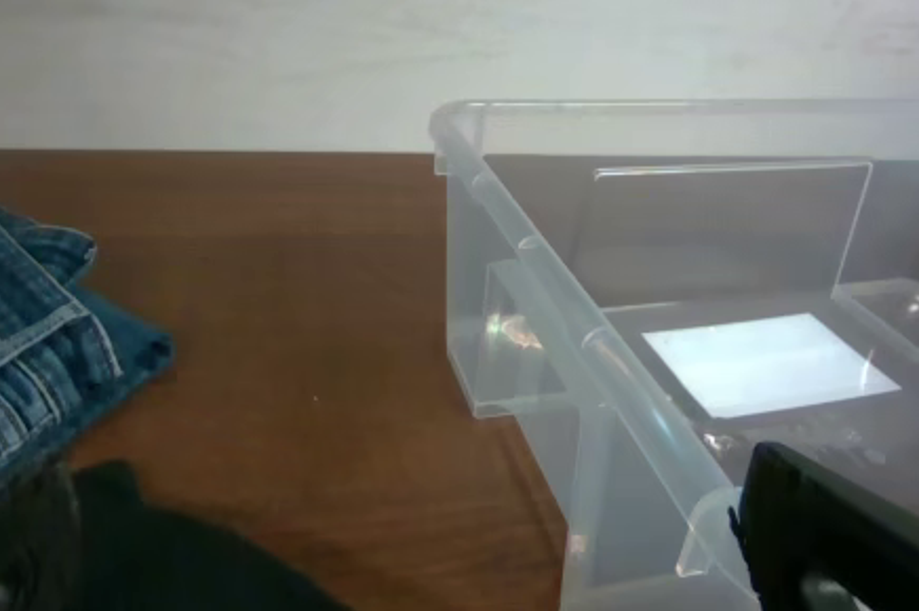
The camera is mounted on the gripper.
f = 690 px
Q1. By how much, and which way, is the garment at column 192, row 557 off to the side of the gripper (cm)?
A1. Best guess: 8.5 centimeters left.

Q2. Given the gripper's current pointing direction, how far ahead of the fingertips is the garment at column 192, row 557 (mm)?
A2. About 110 millimeters.

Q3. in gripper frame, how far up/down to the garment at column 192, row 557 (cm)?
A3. It's 15.1 centimeters down in the gripper's frame.

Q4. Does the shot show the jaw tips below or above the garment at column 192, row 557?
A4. The jaw tips appear above the garment at column 192, row 557 in the shot.

